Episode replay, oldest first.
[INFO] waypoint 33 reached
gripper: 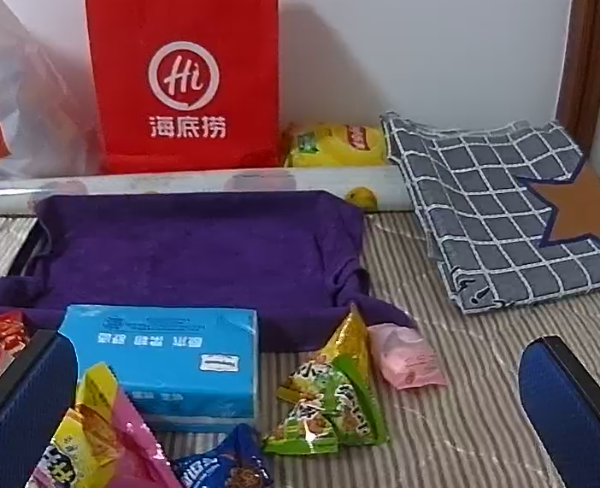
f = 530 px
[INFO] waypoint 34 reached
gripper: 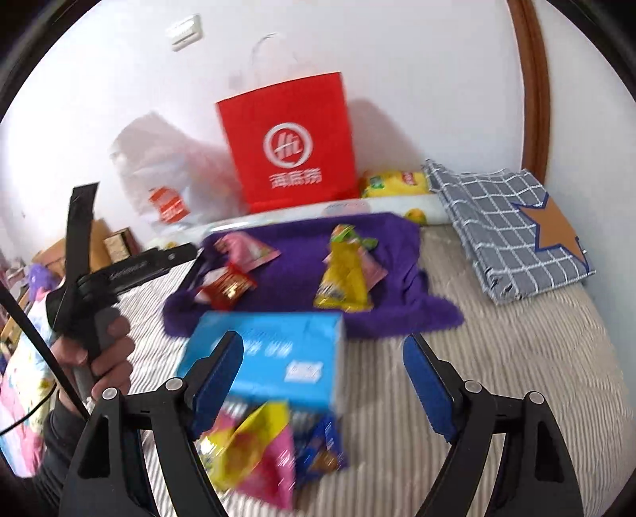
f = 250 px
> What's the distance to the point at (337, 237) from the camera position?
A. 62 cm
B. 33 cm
B. 33 cm
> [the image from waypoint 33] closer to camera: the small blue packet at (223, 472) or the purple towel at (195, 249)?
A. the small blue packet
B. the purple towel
A. the small blue packet
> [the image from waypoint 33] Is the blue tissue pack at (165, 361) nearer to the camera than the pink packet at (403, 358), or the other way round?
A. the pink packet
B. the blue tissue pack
B. the blue tissue pack
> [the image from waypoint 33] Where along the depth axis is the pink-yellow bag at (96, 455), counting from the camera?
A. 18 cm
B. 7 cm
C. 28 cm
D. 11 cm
C. 28 cm
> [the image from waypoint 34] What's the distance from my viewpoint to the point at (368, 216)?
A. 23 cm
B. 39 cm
B. 39 cm
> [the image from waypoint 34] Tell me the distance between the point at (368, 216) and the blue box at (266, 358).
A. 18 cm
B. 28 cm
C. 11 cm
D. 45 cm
B. 28 cm
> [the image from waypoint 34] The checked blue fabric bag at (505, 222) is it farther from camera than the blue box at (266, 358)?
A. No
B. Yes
B. Yes
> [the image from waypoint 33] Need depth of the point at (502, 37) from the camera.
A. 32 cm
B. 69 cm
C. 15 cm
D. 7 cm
B. 69 cm
